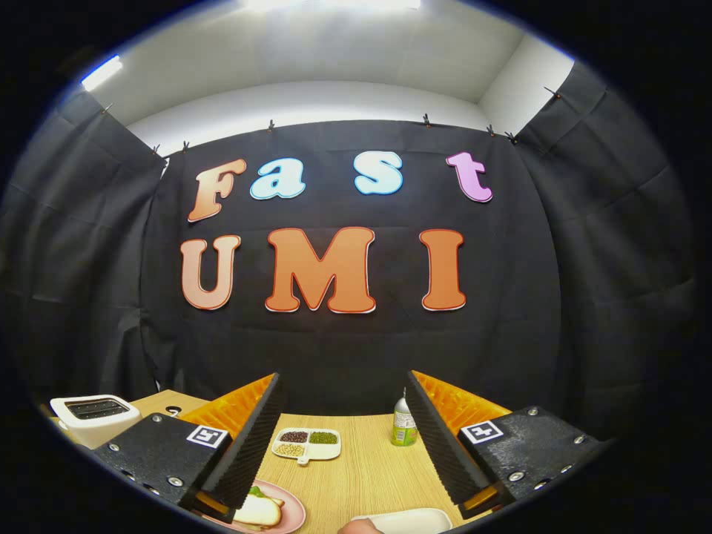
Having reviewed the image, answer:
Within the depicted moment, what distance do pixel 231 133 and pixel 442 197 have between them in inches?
51.20

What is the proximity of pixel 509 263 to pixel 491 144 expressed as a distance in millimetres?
780

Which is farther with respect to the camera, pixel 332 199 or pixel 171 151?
pixel 171 151

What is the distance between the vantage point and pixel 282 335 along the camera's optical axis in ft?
2.53

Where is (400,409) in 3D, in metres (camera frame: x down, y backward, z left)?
(0.354, -0.438, -0.101)

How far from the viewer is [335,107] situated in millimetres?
1166

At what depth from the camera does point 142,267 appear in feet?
2.83

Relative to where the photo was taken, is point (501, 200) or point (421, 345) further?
point (501, 200)

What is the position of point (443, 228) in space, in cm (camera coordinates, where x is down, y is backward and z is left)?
(-16.7, -85.1, -32.2)

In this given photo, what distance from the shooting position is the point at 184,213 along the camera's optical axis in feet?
3.15

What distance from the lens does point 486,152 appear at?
981 millimetres

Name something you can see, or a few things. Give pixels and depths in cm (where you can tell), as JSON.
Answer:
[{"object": "wooden table", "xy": [358, 475]}, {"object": "white tray", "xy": [411, 521]}, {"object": "green bottle", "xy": [403, 426], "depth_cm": 41.6}, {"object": "white toaster", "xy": [94, 415]}, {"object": "pink plate", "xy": [293, 515]}]

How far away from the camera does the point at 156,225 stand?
0.94 meters

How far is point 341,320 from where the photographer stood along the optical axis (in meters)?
0.77

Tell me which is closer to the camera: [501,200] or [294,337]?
[294,337]

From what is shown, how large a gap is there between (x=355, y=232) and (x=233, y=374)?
0.76m

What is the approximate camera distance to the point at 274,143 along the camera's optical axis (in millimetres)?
1025

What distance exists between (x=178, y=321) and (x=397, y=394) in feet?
3.14
